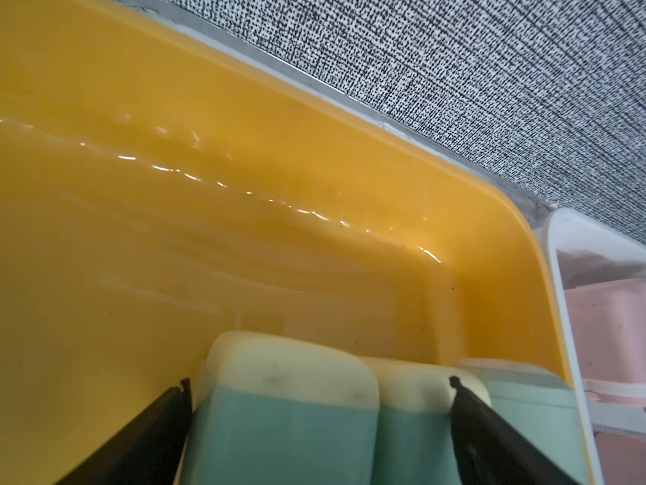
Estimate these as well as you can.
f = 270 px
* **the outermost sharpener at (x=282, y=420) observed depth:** 0.07 m
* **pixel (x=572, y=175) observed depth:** 0.37 m
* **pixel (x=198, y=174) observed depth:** 0.16 m
